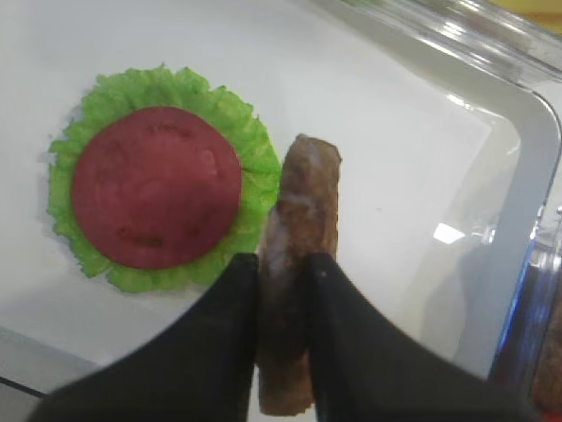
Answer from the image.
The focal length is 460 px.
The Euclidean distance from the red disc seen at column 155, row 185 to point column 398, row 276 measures 5.9 inches.
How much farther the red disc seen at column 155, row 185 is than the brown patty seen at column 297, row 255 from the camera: 4.6 inches.
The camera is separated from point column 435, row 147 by 11.2 inches.
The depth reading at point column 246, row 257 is 4.5 inches.
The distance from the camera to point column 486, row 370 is 10.3 inches.
